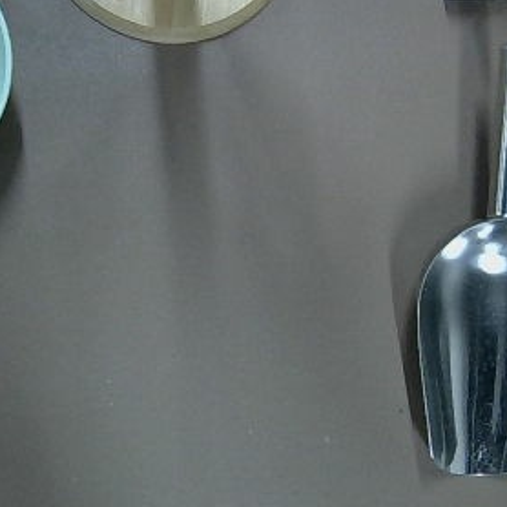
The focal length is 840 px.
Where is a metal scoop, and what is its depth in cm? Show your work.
Position in the image: (504, 307)
Opposite edges: (505, 50), (505, 473)
Apparent size = 473 - 50 = 423 px
Actual size ≈ 23.2 cm
Depth = focal length * actual size / apparent size = 840 * 23.2 / 423 = 46.1 cm
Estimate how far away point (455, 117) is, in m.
0.500
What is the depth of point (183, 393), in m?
0.463
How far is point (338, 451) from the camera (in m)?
0.470
